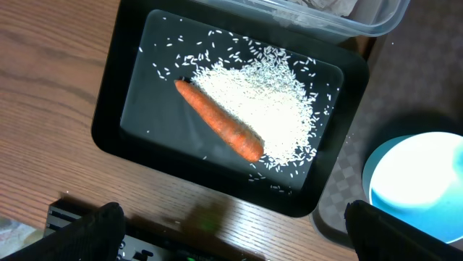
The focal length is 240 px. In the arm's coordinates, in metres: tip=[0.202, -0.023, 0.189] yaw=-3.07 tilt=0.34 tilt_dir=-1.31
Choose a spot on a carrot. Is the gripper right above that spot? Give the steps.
Carrot: pixel (239, 137)
Where the gripper would land: (242, 143)
Error right in the image ≈ -0.004 m
Error up in the image ≈ 0.006 m
Image right, in the arm's axes = (cos(yaw), sin(yaw)) = (cos(-3.07), sin(-3.07)) = (-0.997, -0.072)
Image up, in the arm's axes = (-sin(yaw), cos(yaw)) = (0.072, -0.997)
Move = error right × image right + error up × image up = -0.004 × (-0.997, -0.072) + 0.006 × (0.072, -0.997) = (0.004, -0.006) m
Goal = tip + move = (0.202, -0.023) + (0.004, -0.006) = (0.206, -0.029) m
Distance to move = √(0.004² + (-0.006)²) = 0.007 m
Lined up (within 0.02 m)? 0.007 < 0.02, so yes
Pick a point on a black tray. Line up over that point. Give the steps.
Black tray: pixel (123, 138)
Where the gripper would land: (242, 143)
Error right in the image ≈ -0.156 m
Error up in the image ≈ -0.002 m
Image right, in the arm's axes = (cos(yaw), sin(yaw)) = (cos(-3.07), sin(-3.07)) = (-0.997, -0.072)
Image up, in the arm's axes = (-sin(yaw), cos(yaw)) = (0.072, -0.997)
Move = error right × image right + error up × image up = -0.156 × (-0.997, -0.072) + (-0.002) × (0.072, -0.997) = (0.155, 0.013) m
Goal = tip + move = (0.202, -0.023) + (0.155, 0.013) = (0.357, -0.010) m
Distance to move = √(0.155² + 0.013²) = 0.156 m
Lined up before the move (within 0.02 m)? 0.156 ≥ 0.02, so no
